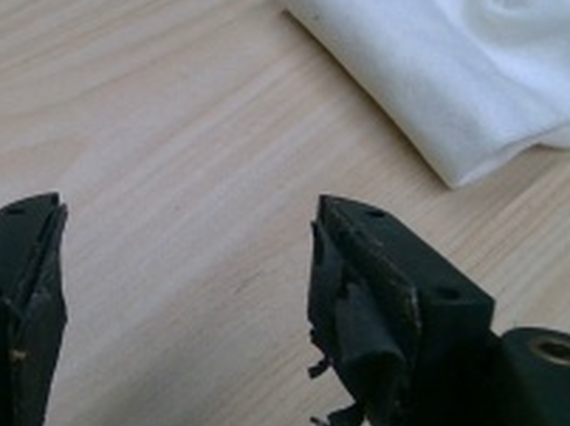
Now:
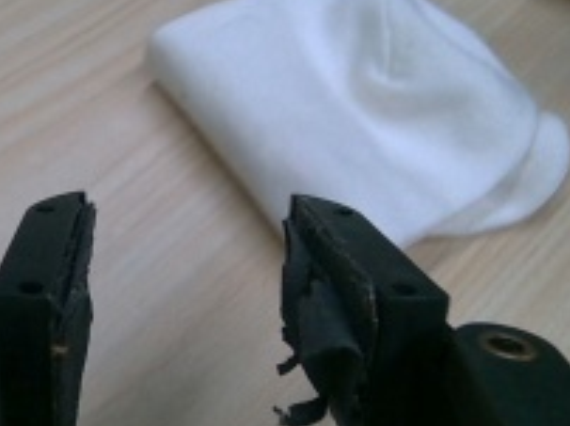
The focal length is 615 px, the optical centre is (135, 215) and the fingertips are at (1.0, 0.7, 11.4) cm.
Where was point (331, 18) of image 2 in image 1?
out of view
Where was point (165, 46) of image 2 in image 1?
out of view
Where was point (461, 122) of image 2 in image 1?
out of view
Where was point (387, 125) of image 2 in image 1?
[501, 48]
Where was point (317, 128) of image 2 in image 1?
[439, 46]
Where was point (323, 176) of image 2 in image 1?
[448, 82]
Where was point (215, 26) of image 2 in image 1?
out of view
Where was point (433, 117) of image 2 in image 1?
[544, 41]
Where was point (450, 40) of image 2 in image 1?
out of view
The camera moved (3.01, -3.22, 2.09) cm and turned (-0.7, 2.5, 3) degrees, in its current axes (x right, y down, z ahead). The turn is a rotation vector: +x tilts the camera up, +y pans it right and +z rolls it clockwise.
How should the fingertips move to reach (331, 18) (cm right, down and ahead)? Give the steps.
Match in image 1: out of view, so can't triangulate
Estimated depth ≈ 17.2 cm
Right of the camera = (x − centre x) × depth / focal length = (331 − 135) × 17.2 / 615 = 5.5 cm
Down from the camera = (y − centre y) × depth / focal length = (18 − 215) × 17.2 / 615 = -5.5 cm
Offset = (right, down, depth) − fingertips = (5.5, -5.5, 17.2) − (1.0, 0.7, 11.4) = (4.5, -6.2, 5.8) cm
Between the fingers? no
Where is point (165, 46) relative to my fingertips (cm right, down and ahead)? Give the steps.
Match in image 1: out of view, so can't triangulate
Estimated depth ≈ 16.5 cm
Right of the camera = (x − centre x) × depth / focal length = (165 − 135) × 16.5 / 615 = 0.8 cm
Down from the camera = (y − centre y) × depth / focal length = (46 − 215) × 16.5 / 615 = -4.5 cm
Offset = (right, down, depth) − fingertips = (0.8, -4.5, 16.5) − (1.0, 0.7, 11.4) = (-0.2, -5.2, 5.1) cm
Between the fingers? no
